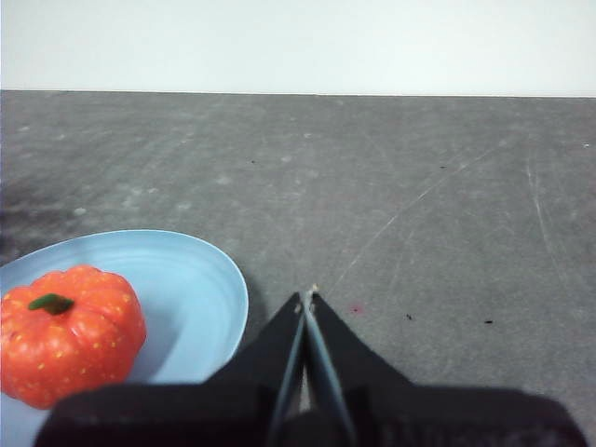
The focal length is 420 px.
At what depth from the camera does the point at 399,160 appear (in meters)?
0.506

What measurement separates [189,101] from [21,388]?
1.969ft

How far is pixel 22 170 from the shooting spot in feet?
1.650

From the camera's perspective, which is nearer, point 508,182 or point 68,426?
point 68,426

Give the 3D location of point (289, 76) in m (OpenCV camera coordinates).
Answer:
(-0.029, -0.258, 0.744)

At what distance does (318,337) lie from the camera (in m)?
0.099

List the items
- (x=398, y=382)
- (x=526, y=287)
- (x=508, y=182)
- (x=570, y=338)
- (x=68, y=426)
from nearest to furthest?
(x=68, y=426), (x=398, y=382), (x=570, y=338), (x=526, y=287), (x=508, y=182)

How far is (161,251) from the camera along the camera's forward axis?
13.38 inches

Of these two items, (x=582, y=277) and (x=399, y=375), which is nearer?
(x=399, y=375)

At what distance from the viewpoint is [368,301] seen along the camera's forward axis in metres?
0.307

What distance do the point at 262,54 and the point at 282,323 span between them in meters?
0.703

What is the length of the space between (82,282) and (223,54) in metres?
0.595

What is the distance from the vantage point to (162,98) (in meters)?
0.744

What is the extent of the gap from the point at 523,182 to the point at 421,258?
0.188 metres

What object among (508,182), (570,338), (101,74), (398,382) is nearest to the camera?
(398,382)

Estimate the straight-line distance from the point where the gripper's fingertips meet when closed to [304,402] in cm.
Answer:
6.3

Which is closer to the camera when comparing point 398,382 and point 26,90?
point 398,382

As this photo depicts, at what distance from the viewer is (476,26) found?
0.663 meters

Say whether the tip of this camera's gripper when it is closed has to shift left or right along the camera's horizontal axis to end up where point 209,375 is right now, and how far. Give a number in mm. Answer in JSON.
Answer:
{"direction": "left", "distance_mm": 57}

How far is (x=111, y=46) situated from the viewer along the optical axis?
0.753 metres

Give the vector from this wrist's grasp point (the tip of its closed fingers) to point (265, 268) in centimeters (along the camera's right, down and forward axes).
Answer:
(-3.2, 1.2, 20.8)

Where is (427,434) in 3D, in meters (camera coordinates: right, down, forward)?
(0.015, 0.027, 0.053)

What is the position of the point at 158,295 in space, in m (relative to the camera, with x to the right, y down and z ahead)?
(-0.109, 0.055, 0.313)

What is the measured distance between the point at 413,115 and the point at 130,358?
0.536 meters

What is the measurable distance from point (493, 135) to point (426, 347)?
394 millimetres

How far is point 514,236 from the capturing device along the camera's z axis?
370 millimetres

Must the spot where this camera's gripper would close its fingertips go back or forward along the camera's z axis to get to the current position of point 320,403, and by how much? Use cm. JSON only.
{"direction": "back", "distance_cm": 3.6}
